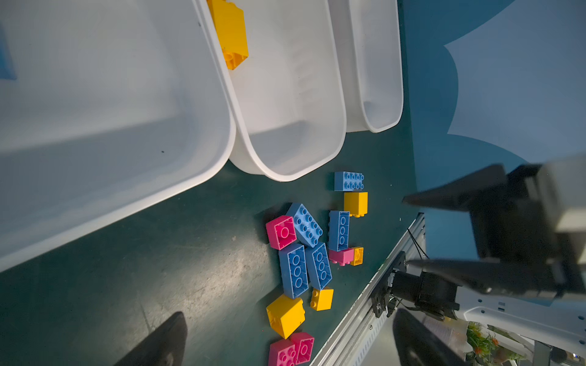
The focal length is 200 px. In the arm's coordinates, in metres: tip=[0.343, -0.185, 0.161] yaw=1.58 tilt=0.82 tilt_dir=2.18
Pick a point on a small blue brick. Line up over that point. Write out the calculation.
Small blue brick: pixel (308, 230)
Going straight down, the gripper lands at: (187, 249)
Offset right in the picture ≈ 0.159 m
Offset up in the picture ≈ -0.001 m
Picture right, in the arm's axes = (cos(yaw), sin(yaw)) = (cos(1.58), sin(1.58)) = (-0.009, 1.000)
Picture up, in the arm's axes = (-sin(yaw), cos(yaw)) = (-1.000, -0.009)
Move = offset right × picture right + offset up × picture up = 0.159 × (-0.009, 1.000) + (-0.001) × (-1.000, -0.009) = (0.000, 0.159) m
Goal = tip + move = (0.343, -0.185) + (0.000, 0.159) = (0.343, -0.026) m
Distance to move = √(0.000² + 0.159²) = 0.159 m
Lined up to begin with (within 0.02 m)? 0.159 ≥ 0.02, so no
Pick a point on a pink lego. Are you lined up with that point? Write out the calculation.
Pink lego: pixel (279, 227)
Going straight down, the gripper lands at: (187, 249)
Offset right in the picture ≈ 0.105 m
Offset up in the picture ≈ 0.009 m
Picture right, in the arm's axes = (cos(yaw), sin(yaw)) = (cos(1.58), sin(1.58)) = (-0.009, 1.000)
Picture up, in the arm's axes = (-sin(yaw), cos(yaw)) = (-1.000, -0.009)
Move = offset right × picture right + offset up × picture up = 0.105 × (-0.009, 1.000) + 0.009 × (-1.000, -0.009) = (-0.010, 0.105) m
Goal = tip + move = (0.343, -0.185) + (-0.010, 0.105) = (0.333, -0.080) m
Distance to move = √((-0.010)² + 0.105²) = 0.105 m
Lined up (within 0.02 m)? 0.105 ≥ 0.02, so no
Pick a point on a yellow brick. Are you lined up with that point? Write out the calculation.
Yellow brick: pixel (285, 311)
Going straight down, the gripper lands at: (187, 249)
Offset right in the picture ≈ 0.110 m
Offset up in the picture ≈ -0.092 m
Picture right, in the arm's axes = (cos(yaw), sin(yaw)) = (cos(1.58), sin(1.58)) = (-0.009, 1.000)
Picture up, in the arm's axes = (-sin(yaw), cos(yaw)) = (-1.000, -0.009)
Move = offset right × picture right + offset up × picture up = 0.110 × (-0.009, 1.000) + (-0.092) × (-1.000, -0.009) = (0.091, 0.111) m
Goal = tip + move = (0.343, -0.185) + (0.091, 0.111) = (0.434, -0.074) m
Distance to move = √(0.091² + 0.111²) = 0.144 m
Lined up (within 0.02 m)? 0.144 ≥ 0.02, so no
